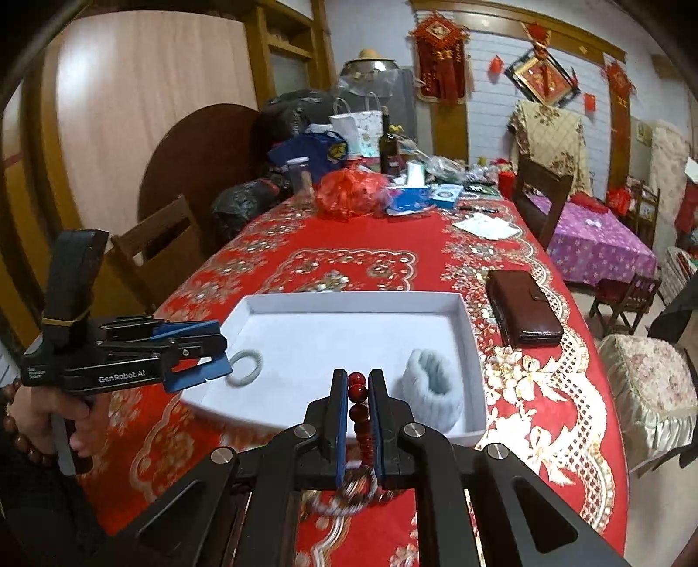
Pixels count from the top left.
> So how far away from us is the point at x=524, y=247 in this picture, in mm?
502 mm
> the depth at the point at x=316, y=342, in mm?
363 mm
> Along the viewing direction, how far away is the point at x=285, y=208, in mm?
899 mm
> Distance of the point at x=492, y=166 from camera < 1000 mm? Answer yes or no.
No
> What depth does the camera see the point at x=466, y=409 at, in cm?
25.2 cm
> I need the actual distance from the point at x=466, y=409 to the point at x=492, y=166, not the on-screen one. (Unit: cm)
255.9 cm
